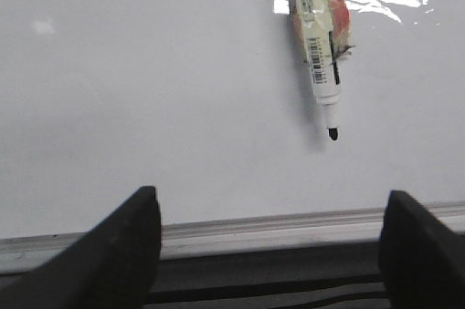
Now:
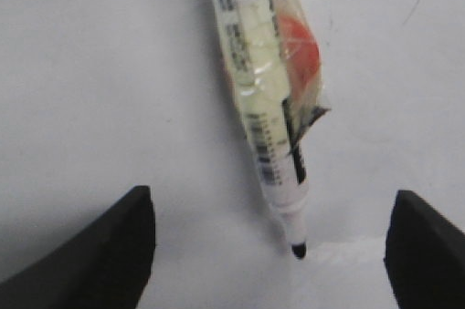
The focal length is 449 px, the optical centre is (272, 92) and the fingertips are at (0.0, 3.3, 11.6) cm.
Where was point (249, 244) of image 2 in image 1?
[301, 139]
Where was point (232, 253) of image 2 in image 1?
[290, 143]
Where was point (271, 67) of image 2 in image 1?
[324, 11]
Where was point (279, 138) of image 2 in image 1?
[326, 53]
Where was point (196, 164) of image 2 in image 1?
[271, 83]
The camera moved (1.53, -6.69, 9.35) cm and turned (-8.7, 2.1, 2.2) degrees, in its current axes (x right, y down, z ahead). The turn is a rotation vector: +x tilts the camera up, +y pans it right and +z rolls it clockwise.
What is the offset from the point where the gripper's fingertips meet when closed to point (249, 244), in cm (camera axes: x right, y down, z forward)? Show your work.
In image 1: (301, 139)
Lens distortion: small
Corrected for the turn = (301, 139) rotated by (8.7, -2.1, -2.2) degrees = (285, 70)
Parallax in y = 70 − 244 = -174 px
Pixels from centre = 70 − 92 = -22 px
Depth = (focal length × move down − pixels from centre × move ahead) ÷ parallax = (449 × (-6.69) − (-22) × 9.35) ÷ (-174) = (-3003.81 − (-205.7)) ÷ (-174) = -2798.11 ÷ (-174) = 16.1 cm
Right of the camera = (x − centre x) × depth ÷ focal length = (249 − 272) × 16.1 ÷ 449 = -0.8 cm
Down from the camera = (y − centre y) × depth ÷ focal length = (244 − 92) × 16.1 ÷ 449 = 5.5 cm
From the fingertips = (right, down, depth) − fingertips = (-0.8, 5.5, 16.1) − (0.0, 3.3, 11.6) = (-0.8, 2.2, 4.5) cm
Would closing now pinch that exact spot? no
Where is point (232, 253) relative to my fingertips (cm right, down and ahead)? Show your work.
In image 1: (290, 143)
Lens distortion: small
Corrected for the turn = (290, 143) rotated by (8.7, -2.1, -2.2) degrees = (274, 74)
Parallax in y = 74 − 253 = -179 px
Pixels from centre = 74 − 92 = -18 px
Depth = (focal length × move down − pixels from centre × move ahead) ÷ parallax = (449 × (-6.69) − (-18) × 9.35) ÷ (-179) = (-3003.81 − (-168.3)) ÷ (-179) = -2835.51 ÷ (-179) = 15.8 cm
Right of the camera = (x − centre x) × depth ÷ focal length = (232 − 272) × 15.8 ÷ 449 = -1.4 cm
Down from the camera = (y − centre y) × depth ÷ focal length = (253 − 92) × 15.8 ÷ 449 = 5.7 cm
From the fingertips = (right, down, depth) − fingertips = (-1.4, 5.7, 15.8) − (0.0, 3.3, 11.6) = (-1.4, 2.4, 4.2) cm
Would closing now pinch that exact spot? no
